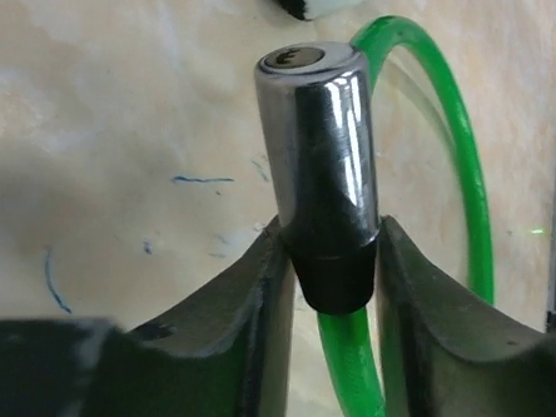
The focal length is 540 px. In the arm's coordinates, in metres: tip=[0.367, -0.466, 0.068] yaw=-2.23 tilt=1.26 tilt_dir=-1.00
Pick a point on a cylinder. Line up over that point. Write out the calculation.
Cylinder: pixel (313, 83)
Where the gripper would land: (227, 239)
Gap right in the image ≈ -0.047 m (as if seen from straight overhead; perspective puts the point's pixel right of the landing spot)
Gap up in the image ≈ 0.018 m
Image right, in the arm's axes = (cos(yaw), sin(yaw)) = (cos(-2.23), sin(-2.23)) = (-0.612, -0.790)
Image up, in the arm's axes = (-sin(yaw), cos(yaw)) = (0.790, -0.612)
Move = gap right × image right + gap up × image up = -0.047 × (-0.612, -0.790) + 0.018 × (0.790, -0.612) = (0.043, 0.026) m
Target = tip + move = (0.367, -0.466) + (0.043, 0.026) = (0.410, -0.440) m
Length of the move = √(0.043² + 0.026²) = 0.050 m
Lined up to begin with (within 0.02 m)? 0.050 ≥ 0.02, so no
